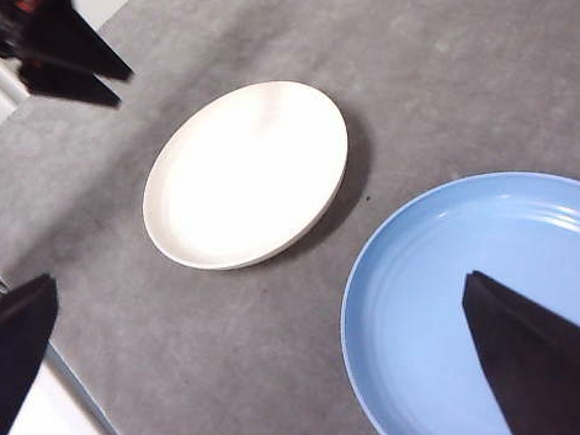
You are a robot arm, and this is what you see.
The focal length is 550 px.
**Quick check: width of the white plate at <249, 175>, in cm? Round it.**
20 centimetres

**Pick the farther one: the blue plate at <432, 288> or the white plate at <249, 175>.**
The white plate

